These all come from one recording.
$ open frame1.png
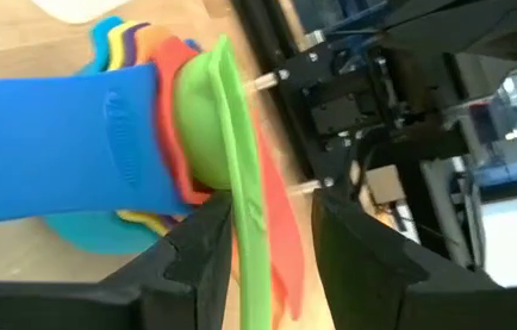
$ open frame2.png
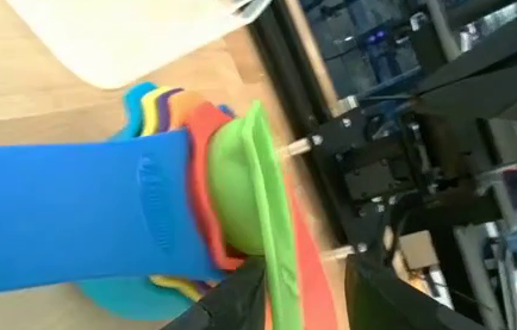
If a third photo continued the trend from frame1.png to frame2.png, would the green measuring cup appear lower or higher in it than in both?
lower
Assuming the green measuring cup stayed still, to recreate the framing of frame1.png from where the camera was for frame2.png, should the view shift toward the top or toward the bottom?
toward the bottom
